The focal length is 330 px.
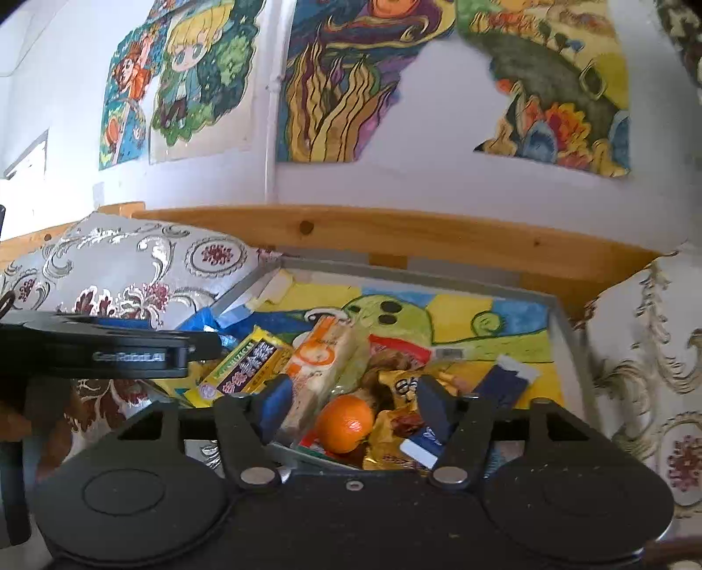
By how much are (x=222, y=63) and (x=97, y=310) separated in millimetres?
461

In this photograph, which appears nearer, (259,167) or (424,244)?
(424,244)

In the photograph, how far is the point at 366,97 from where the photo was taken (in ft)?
1.304

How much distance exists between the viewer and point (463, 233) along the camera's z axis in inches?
14.09

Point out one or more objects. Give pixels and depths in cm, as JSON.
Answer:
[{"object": "gold wrapper", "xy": [395, 395], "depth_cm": 21.7}, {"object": "mandarin", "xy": [345, 423], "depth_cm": 18.2}, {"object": "grey tray", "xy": [566, 333], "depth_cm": 27.5}, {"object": "orange-and-white packet", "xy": [316, 364], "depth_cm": 24.3}, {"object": "dark blue packet", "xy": [505, 386], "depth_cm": 22.7}]

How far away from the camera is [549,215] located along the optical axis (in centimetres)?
37.8

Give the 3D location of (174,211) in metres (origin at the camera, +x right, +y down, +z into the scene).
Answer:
(-0.293, -0.148, 0.463)

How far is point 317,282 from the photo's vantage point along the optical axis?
40.9 cm

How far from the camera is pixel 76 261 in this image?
11.43 inches

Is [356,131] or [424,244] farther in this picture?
[356,131]

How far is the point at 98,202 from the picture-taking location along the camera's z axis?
2.033 ft

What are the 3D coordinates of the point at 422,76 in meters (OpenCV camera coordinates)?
(0.093, -0.311, 0.367)

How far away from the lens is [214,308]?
31.8 centimetres

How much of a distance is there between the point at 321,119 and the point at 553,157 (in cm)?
33.2

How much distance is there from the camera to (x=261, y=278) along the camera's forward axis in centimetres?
39.3

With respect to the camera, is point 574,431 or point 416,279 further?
point 416,279

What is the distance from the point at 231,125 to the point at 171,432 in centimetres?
54.0

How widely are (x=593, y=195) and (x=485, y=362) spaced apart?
0.298 meters
